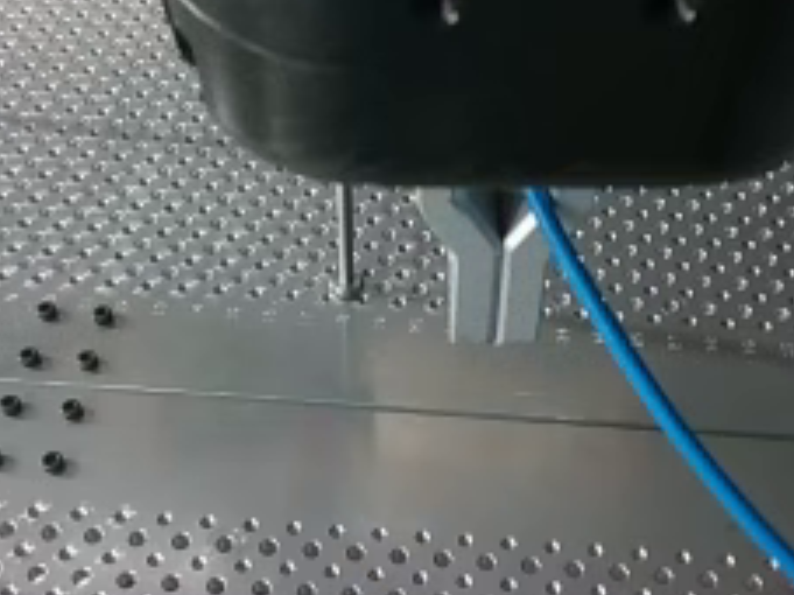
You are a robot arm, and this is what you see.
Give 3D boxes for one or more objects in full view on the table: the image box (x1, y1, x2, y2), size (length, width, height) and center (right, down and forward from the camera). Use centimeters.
1. metal post: [332, 182, 360, 301]; [3.0, 1.3, 5.2]; [-2.7, -2.8, 57.7] cm

